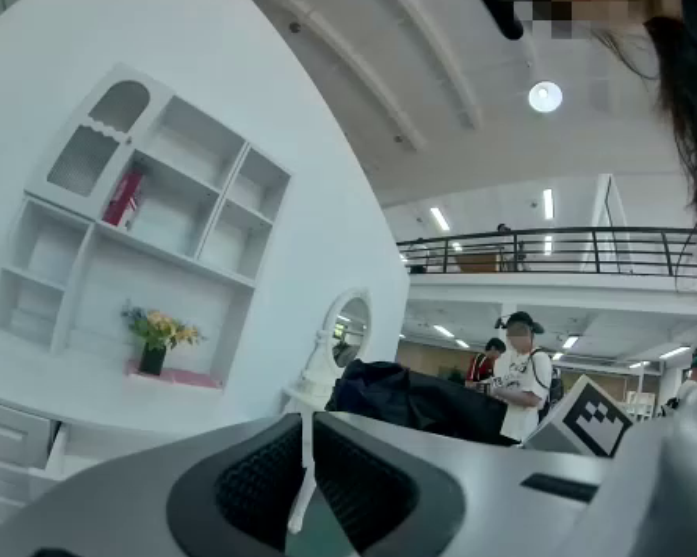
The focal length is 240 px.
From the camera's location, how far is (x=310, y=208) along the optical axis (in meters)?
1.608

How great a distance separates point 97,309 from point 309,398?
1.233 m

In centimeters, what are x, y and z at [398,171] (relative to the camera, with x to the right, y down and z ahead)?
(127.7, -263.3, 571.0)

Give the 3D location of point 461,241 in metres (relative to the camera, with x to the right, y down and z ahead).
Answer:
(2.524, -0.836, 5.227)

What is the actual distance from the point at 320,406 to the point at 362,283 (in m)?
1.120

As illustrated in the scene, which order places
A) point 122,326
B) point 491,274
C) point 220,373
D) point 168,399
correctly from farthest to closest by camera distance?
point 491,274, point 220,373, point 122,326, point 168,399

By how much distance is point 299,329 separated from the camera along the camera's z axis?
1527 mm

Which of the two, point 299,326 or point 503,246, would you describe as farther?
point 503,246

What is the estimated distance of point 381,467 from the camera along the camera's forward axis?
63mm

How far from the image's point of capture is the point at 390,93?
4.290 m

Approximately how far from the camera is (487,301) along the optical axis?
411.1cm

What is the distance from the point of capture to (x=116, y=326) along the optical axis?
69.3cm

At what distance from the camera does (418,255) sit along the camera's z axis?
5402 mm

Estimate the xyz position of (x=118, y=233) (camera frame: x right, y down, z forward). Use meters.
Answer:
(-0.825, -0.190, 0.615)

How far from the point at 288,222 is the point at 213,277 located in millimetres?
631

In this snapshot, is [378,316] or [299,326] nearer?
[299,326]

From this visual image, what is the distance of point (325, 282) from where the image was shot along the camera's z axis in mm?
1720

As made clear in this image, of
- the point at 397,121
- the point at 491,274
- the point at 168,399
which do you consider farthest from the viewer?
the point at 397,121

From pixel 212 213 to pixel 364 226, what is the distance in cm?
143.6

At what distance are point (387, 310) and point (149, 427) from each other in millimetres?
2241

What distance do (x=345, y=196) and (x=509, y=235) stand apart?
3927 mm

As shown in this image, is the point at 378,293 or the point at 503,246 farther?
the point at 503,246

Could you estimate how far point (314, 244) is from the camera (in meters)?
1.630
